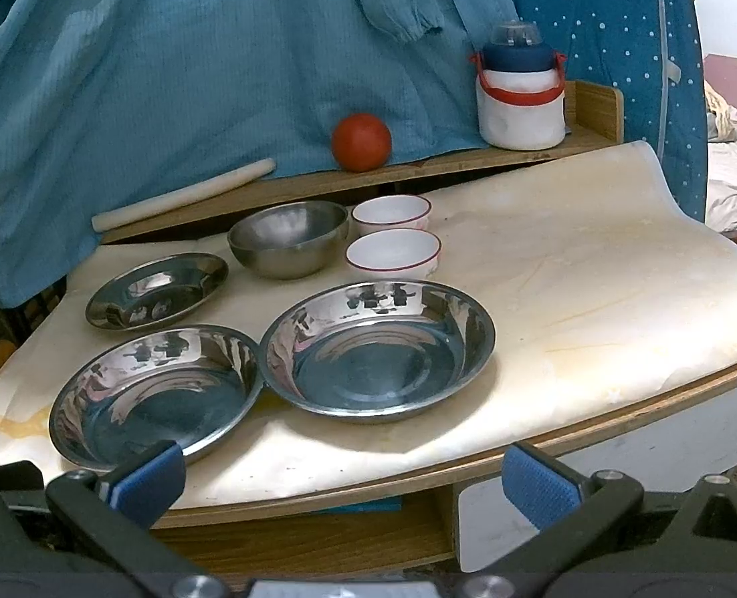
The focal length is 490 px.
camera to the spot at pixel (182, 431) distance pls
It's roughly 307 millimetres from the lens.
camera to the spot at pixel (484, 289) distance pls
It's roughly 435 millimetres from the lens.
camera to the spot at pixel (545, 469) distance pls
It's roughly 99 millimetres from the lens.
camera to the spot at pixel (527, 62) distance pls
It's roughly 524 millimetres from the lens.
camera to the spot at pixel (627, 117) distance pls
It's roughly 634 millimetres from the lens.
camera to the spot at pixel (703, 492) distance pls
It's roughly 70 millimetres from the lens.
